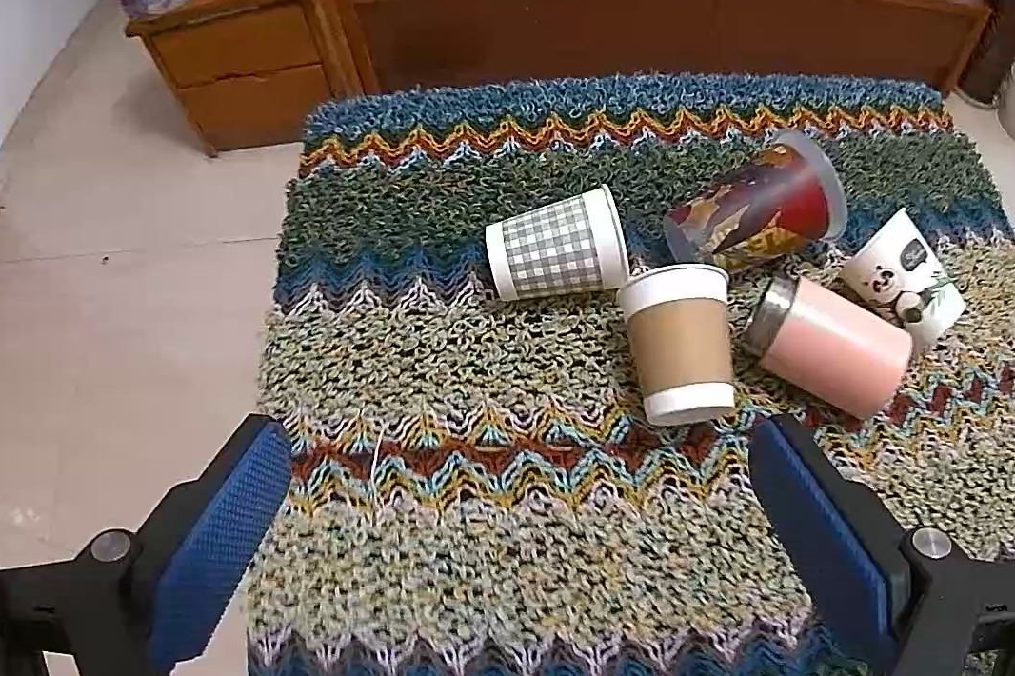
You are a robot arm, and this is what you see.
Operator: Could you tell me whether the grey-and-white checked cup seen at (558, 246) would fit into a gap 1 inch wide? Format: JSON
Robot: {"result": false}
Operator: What's the depth to the brown-sleeved cup seen at (679, 344)? Measure in inches. No need to be exact. Format: JSON
Robot: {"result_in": 13}
Operator: Nearer to camera: the grey-and-white checked cup seen at (558, 246), or the knitted cloth seen at (512, 573)? Format: JSON
Robot: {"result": "knitted cloth"}
Operator: How much does the grey-and-white checked cup seen at (558, 246) measure along its longest side? Measure in inches. No need to be exact. Format: JSON
Robot: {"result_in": 3}
Operator: What is the true 3D distance from the dark red tumbler seen at (759, 212) to the brown-sleeved cup seen at (679, 344)? Measure in inches. No need to be exact. Format: JSON
Robot: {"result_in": 4}
